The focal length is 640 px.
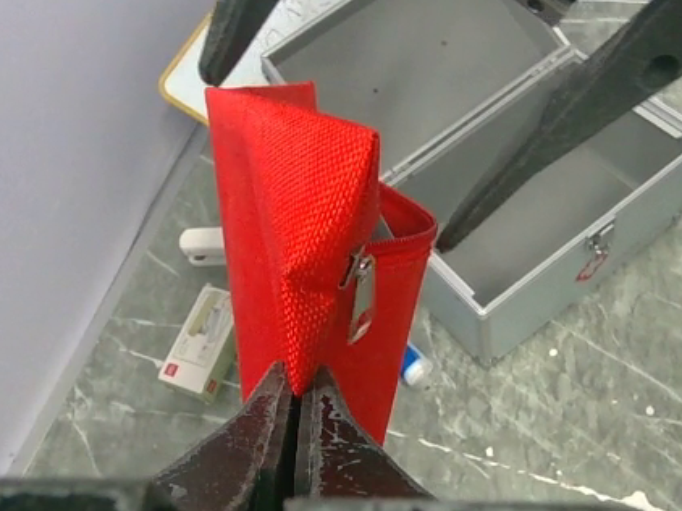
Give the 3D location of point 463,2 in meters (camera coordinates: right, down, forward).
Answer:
(0.121, -0.251, 0.651)

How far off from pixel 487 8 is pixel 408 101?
0.420ft

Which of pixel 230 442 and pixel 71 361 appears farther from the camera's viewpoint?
pixel 71 361

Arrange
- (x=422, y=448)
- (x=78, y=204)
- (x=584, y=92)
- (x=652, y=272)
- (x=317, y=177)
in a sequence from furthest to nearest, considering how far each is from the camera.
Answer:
1. (x=78, y=204)
2. (x=652, y=272)
3. (x=422, y=448)
4. (x=584, y=92)
5. (x=317, y=177)

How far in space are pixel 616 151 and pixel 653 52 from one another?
0.529 meters

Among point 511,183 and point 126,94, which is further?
point 126,94

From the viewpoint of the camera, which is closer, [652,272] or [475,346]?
[475,346]

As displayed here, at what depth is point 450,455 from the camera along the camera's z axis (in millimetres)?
558

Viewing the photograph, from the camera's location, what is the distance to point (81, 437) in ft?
2.138

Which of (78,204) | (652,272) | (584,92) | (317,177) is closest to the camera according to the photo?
(317,177)

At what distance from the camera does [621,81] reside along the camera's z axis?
166 millimetres

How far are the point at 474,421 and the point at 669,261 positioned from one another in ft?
0.806

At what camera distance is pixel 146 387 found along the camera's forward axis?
2.186 feet

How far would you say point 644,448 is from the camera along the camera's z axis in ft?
1.723

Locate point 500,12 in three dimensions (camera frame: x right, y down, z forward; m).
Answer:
(0.160, -0.243, 0.655)

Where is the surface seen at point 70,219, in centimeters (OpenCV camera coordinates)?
(-29.9, -4.0, 69.8)

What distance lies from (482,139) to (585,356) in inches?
8.97

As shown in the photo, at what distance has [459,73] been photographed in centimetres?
64.3

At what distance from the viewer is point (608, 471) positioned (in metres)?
0.522

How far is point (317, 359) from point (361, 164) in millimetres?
41

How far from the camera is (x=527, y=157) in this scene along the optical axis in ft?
0.606

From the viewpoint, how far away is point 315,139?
129 mm

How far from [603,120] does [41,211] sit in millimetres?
618
